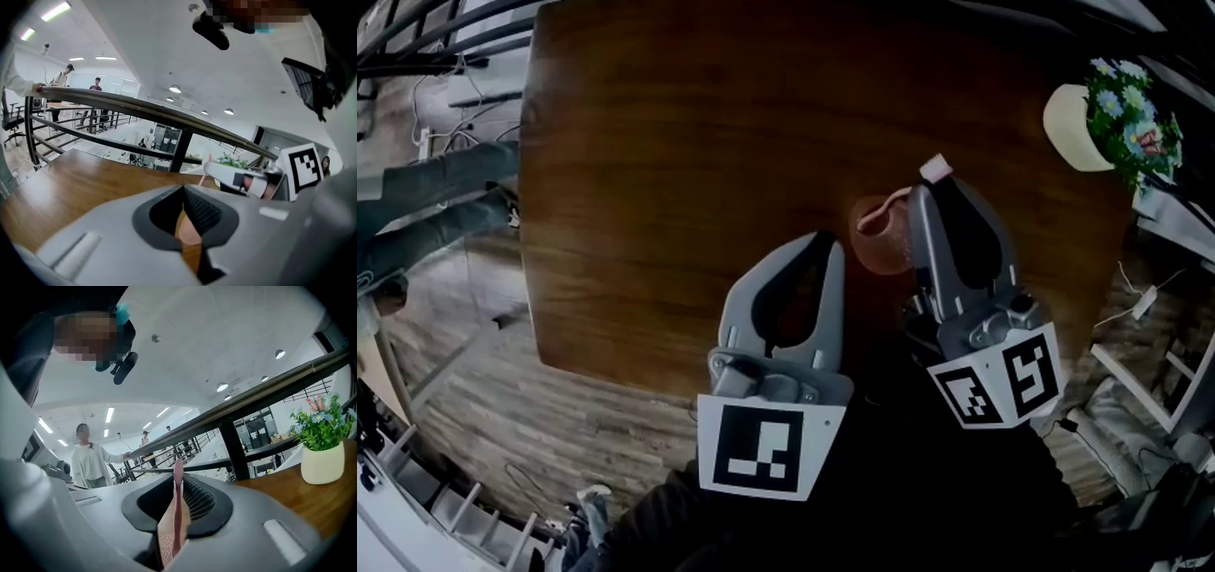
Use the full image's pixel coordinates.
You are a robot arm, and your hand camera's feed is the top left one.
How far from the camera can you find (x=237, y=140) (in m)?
0.490

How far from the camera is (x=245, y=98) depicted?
3.288m

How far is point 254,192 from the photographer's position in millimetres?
79

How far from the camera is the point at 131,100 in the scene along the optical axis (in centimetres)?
31.6

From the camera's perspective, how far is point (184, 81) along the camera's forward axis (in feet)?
11.990

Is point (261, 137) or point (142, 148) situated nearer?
point (142, 148)

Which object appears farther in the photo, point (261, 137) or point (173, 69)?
point (261, 137)

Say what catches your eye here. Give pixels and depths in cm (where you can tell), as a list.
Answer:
- cup [190,235]
- dark metal railing [166,116]: 36.3 cm

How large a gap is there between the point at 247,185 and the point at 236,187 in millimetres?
15

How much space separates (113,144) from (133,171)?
182 millimetres

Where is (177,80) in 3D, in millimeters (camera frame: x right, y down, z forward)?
(-71, -3071, 3729)

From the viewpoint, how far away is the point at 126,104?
0.314 meters

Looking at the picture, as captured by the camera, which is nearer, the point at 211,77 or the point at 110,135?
the point at 110,135

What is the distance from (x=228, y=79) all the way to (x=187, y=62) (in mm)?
1749

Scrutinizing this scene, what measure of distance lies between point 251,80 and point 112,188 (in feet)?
13.859

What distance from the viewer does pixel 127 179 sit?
10.47 inches

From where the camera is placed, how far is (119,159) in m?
3.181

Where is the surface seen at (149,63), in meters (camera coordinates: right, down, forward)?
(-1.066, -2.886, 2.406)
